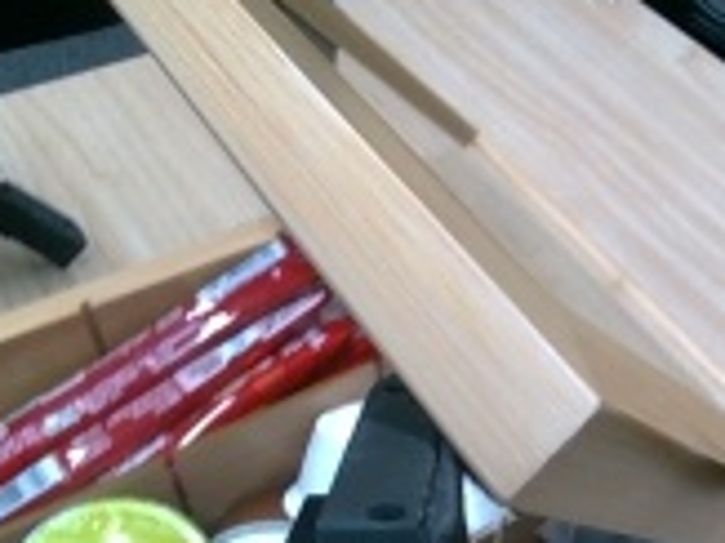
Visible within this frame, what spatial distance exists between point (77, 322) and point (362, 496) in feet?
0.885

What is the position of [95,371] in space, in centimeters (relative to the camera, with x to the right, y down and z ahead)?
(-8.5, 3.4, 33.2)

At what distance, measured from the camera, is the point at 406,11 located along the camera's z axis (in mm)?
594

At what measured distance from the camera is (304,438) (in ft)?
1.008

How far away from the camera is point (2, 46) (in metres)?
1.422

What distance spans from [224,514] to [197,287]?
0.080 metres

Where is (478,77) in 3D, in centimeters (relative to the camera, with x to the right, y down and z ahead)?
(6.6, -10.6, 54.5)

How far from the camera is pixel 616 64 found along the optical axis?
1.814ft

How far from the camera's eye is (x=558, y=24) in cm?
58.3

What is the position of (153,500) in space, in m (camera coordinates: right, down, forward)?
(-0.061, 0.069, 0.295)

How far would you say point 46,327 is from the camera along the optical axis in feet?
1.074

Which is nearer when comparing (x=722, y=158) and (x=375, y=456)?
(x=375, y=456)

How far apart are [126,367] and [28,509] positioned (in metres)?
0.054

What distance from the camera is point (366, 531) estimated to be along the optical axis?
7.3 cm

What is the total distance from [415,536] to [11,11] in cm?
144.6

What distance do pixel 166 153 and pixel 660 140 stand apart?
0.827 ft

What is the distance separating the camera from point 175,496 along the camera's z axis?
0.975 feet

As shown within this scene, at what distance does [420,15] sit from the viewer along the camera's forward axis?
589 mm

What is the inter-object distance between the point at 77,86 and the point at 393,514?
1.662ft
